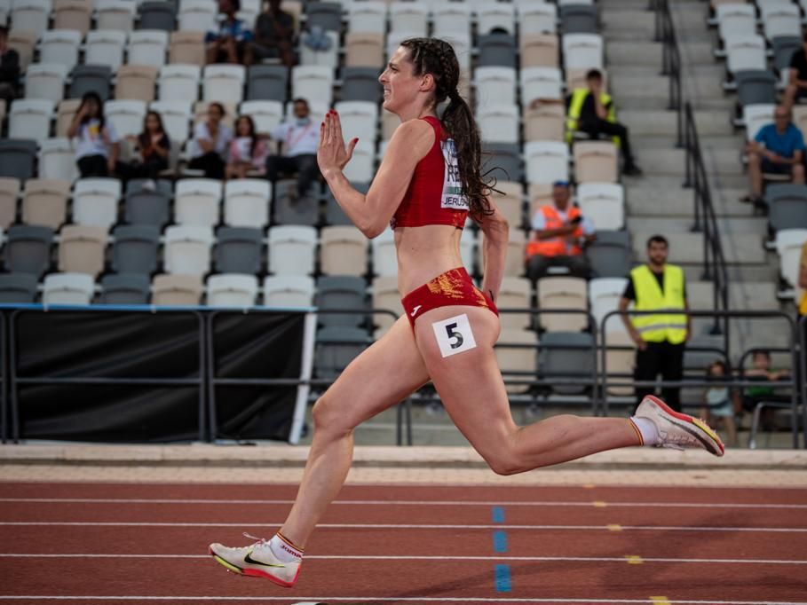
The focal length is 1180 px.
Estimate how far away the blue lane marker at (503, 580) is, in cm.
547.3
